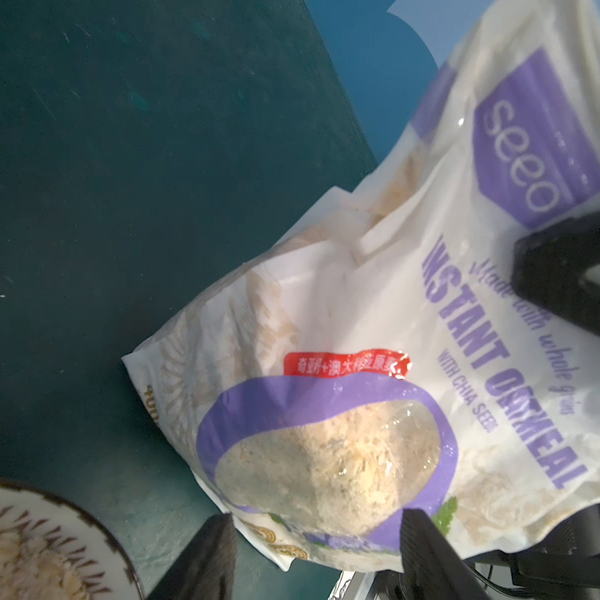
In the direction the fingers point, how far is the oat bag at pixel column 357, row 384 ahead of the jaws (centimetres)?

Along the tool axis, the oat bag at pixel column 357, row 384 sits beyond the tool tip by 2.0 cm.

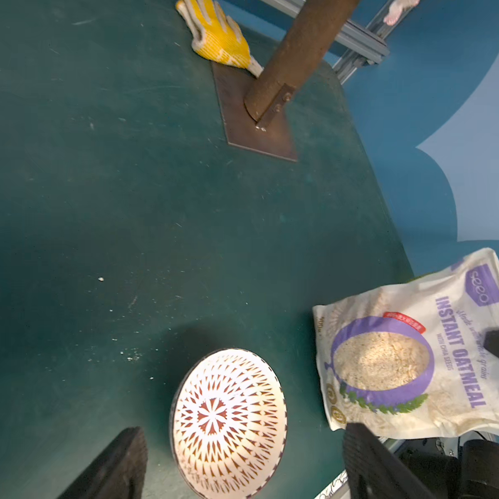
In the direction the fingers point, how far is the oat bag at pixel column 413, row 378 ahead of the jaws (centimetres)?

Along the tool axis, the oat bag at pixel column 413, row 378 sits beyond the tool tip by 13.4 cm.

